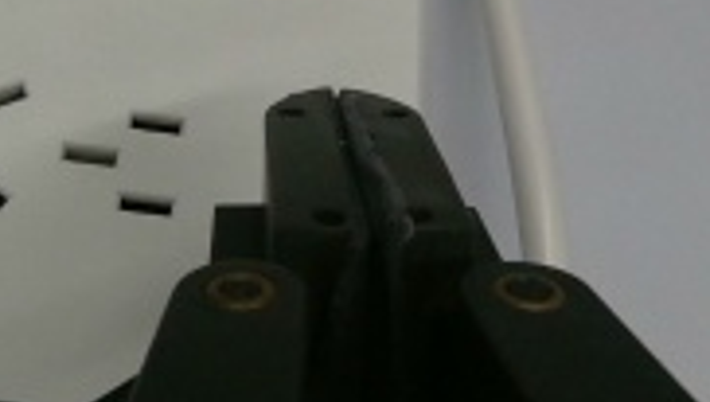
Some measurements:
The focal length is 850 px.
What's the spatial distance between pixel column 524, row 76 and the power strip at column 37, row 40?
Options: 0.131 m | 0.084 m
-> 0.084 m
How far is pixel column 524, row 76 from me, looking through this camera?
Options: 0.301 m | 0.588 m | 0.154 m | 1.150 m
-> 0.154 m
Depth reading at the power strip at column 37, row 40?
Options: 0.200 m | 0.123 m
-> 0.123 m
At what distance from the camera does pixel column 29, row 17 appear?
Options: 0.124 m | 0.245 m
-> 0.124 m
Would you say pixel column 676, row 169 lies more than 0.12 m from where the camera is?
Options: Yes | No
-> Yes
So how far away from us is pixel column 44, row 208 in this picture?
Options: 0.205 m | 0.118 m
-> 0.118 m
